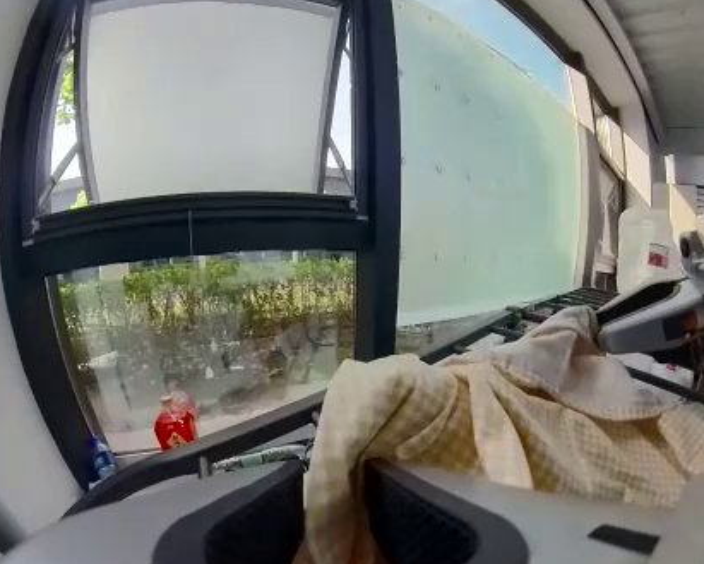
In this picture, how far from the camera is the point at (538, 187) (metres)? Digits only.
Answer: 1.163
How much depth separates the point at (317, 103) from the point at (437, 108) (metres)? Digits only.
Answer: 0.128
Tell me whether the point at (300, 386) is closer to the camera than the point at (471, 234). Yes or no?
Answer: yes
What is the distance between the camera and the point at (502, 175) (metres)? Digits only.
Answer: 1.028
Give me the depth of the point at (465, 235). Report lengths in metres. Digits only.
Answer: 0.965
